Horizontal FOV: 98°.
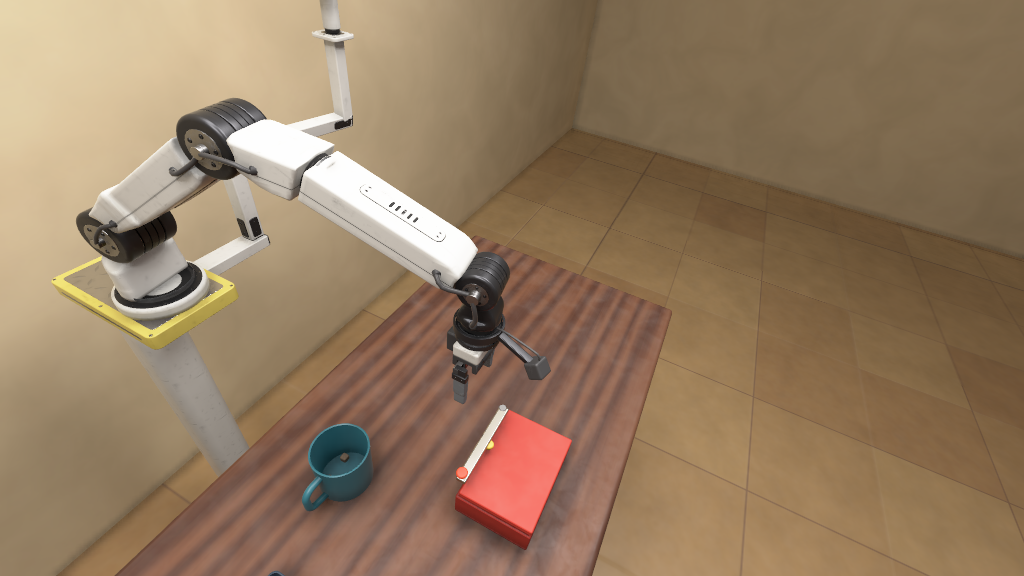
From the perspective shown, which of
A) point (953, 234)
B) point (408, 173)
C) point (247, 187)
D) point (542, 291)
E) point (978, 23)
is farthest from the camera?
point (953, 234)

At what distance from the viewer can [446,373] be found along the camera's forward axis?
92.9cm

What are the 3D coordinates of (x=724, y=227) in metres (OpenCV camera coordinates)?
(1.547, -0.440, 3.234)

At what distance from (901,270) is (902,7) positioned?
1740mm

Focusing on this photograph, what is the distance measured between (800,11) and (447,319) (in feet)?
12.073

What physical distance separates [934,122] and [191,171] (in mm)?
4442

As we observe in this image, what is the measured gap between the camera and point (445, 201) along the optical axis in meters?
2.574

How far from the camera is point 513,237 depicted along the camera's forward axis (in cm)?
283.2

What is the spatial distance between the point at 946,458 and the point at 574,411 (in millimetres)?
2109

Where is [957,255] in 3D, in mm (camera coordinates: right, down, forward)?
(3322, -242, 3313)

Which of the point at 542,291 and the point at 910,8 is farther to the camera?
the point at 910,8

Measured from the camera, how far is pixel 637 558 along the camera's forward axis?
1.491 m

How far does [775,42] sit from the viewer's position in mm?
3323

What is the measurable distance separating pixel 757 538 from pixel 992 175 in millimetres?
3493

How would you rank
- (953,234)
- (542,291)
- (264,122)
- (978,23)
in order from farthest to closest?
(953,234) > (978,23) > (542,291) > (264,122)

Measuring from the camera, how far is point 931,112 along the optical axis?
3.158 meters

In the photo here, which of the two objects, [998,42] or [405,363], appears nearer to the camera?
[405,363]

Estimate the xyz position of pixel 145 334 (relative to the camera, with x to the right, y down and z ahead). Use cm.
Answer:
(-58.8, 7.5, 71.3)

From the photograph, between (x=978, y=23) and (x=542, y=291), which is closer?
(x=542, y=291)

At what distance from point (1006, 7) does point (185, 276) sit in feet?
14.635

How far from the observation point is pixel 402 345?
38.27 inches

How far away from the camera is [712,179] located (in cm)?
383.6

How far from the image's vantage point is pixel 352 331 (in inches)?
82.50
